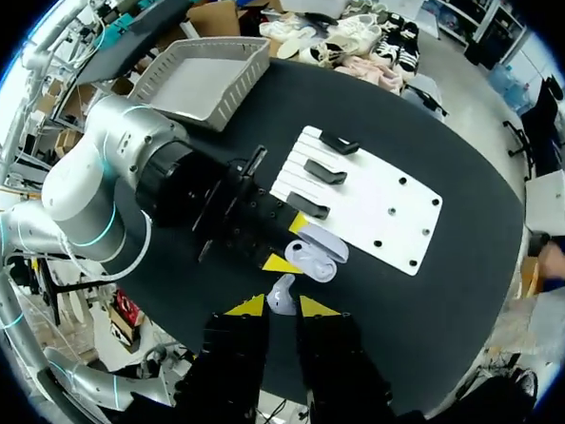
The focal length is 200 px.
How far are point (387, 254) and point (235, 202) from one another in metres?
0.26

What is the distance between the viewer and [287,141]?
0.36 meters

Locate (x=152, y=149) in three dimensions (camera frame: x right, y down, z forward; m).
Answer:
(-0.131, -0.065, 0.166)

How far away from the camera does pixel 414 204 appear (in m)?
0.30

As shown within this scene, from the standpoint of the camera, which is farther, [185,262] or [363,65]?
[363,65]

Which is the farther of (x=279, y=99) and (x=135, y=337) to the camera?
(x=135, y=337)

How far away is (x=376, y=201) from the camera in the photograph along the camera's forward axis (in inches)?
12.33

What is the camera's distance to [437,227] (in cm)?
29.8

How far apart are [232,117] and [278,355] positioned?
486 millimetres

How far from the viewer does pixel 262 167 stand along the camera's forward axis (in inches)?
14.01

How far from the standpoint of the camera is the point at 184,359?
3.407 ft

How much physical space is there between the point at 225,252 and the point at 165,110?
0.31m

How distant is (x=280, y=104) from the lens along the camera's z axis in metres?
0.37

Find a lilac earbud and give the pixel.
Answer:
[281, 292]

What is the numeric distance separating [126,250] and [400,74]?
39.71 inches

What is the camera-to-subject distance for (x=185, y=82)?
1.387 feet

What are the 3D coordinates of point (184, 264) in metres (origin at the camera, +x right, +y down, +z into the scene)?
(-0.196, 0.103, 0.356)

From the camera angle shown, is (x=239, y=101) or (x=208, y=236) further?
(x=239, y=101)
